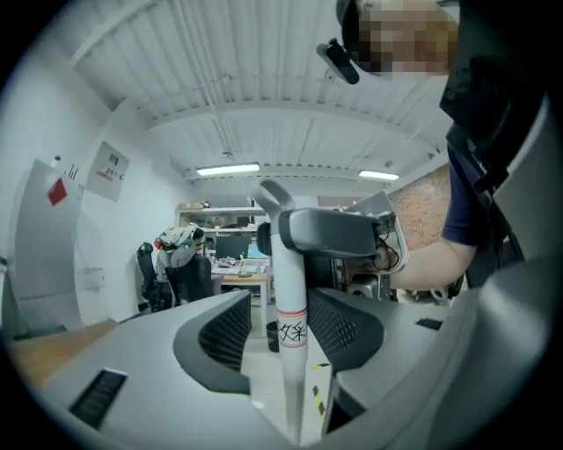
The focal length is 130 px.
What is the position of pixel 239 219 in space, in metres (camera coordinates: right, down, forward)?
(-0.973, -0.046, 3.317)

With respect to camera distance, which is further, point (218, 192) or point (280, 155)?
point (218, 192)

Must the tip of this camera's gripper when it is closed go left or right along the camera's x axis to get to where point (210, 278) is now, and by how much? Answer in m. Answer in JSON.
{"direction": "left", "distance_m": 0.545}

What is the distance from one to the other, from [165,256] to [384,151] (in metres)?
4.019

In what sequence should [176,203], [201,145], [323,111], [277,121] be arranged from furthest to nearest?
[176,203], [201,145], [277,121], [323,111]

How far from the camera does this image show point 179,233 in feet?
2.721

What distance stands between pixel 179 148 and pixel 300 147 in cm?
242.8

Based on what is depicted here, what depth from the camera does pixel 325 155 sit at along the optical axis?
2.710m

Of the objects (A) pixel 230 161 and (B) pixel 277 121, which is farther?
(A) pixel 230 161

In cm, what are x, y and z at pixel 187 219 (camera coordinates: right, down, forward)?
(-210.8, -4.2, 277.2)

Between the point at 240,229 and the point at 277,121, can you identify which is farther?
the point at 240,229

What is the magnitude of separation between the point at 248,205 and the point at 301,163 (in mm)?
1741

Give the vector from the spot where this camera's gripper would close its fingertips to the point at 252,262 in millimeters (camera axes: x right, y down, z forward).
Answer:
(-332, 486, 1560)

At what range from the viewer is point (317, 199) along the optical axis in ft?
11.909

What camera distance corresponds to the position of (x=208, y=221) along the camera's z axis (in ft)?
10.148

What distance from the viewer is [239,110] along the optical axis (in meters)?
1.405

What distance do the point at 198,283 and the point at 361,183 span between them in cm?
460.8

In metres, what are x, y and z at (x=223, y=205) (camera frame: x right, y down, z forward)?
(-1.458, -0.430, 3.435)

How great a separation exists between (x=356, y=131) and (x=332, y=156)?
0.875 meters

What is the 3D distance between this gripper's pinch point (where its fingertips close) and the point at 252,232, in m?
2.687

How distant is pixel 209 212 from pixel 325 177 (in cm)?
318.9

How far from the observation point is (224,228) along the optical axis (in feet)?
9.077

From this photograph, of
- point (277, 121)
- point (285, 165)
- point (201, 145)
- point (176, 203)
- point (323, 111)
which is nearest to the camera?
point (323, 111)

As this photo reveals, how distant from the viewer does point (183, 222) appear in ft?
8.676

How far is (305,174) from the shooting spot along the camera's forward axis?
127.18 inches

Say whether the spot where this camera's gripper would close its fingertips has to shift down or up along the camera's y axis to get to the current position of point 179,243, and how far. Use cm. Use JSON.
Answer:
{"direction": "down", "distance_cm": 10.4}

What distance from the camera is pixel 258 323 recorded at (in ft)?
5.127
